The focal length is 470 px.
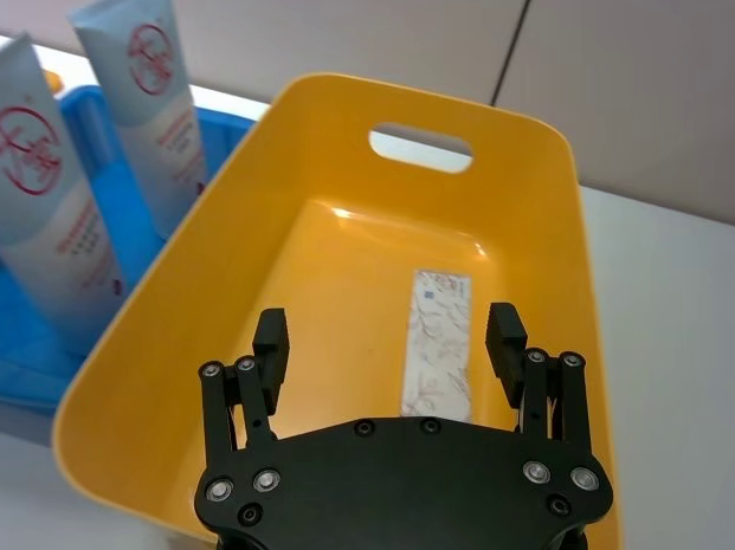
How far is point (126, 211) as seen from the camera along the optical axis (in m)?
0.376

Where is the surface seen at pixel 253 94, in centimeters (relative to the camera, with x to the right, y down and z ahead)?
(-12.3, -19.7, 50.3)

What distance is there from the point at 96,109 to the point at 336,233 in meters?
0.218

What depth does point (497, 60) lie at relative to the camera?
382mm

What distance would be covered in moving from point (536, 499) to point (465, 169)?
0.890 feet

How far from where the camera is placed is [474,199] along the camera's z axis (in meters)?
0.357

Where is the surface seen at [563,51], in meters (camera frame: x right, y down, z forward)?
(0.154, -0.176, 0.359)

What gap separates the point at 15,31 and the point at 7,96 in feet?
1.587

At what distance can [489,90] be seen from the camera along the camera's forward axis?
402mm

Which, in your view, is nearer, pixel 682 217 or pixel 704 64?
pixel 704 64

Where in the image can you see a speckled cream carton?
(438, 345)

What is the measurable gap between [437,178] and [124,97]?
0.213m

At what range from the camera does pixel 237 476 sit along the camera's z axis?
0.111 metres

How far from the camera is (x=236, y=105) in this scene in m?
0.502

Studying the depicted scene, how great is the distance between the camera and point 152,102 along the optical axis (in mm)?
266

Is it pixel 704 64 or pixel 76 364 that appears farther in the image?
pixel 704 64

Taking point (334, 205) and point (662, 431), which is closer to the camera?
point (662, 431)

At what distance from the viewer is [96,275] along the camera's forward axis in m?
0.248
